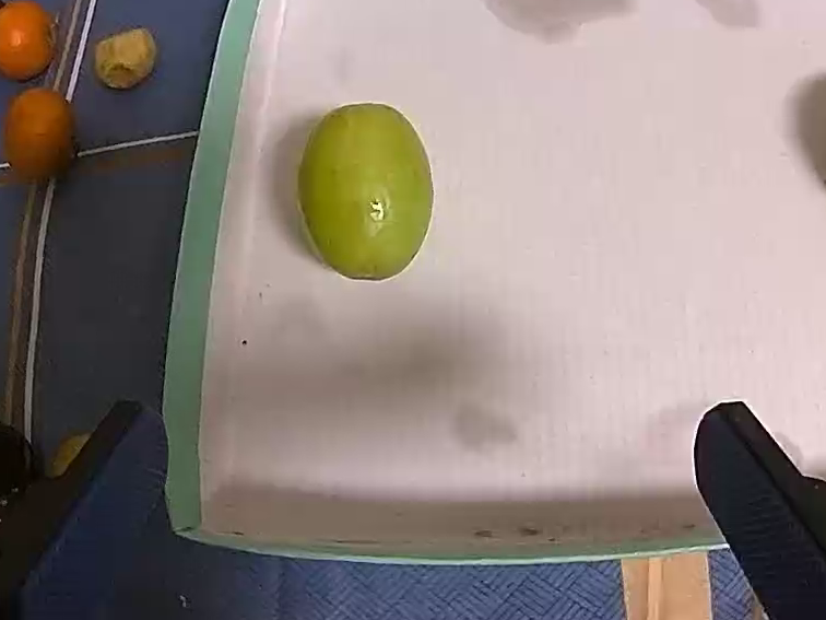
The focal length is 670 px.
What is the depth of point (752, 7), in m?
0.23
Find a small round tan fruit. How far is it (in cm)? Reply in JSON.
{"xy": [129, 54], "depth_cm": 24.0}
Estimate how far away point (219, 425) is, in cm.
18.9
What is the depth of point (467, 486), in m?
0.18
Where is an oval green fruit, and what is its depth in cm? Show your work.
Position in the image: (365, 192)
Edge pixels: (364, 103), (364, 278)
Apparent size = 278 - 103 = 175 px
Actual size ~ 5.0 cm
Distance from the camera = focal length * actual size / apparent size = 670 * 5.0 / 175 = 19.1 cm
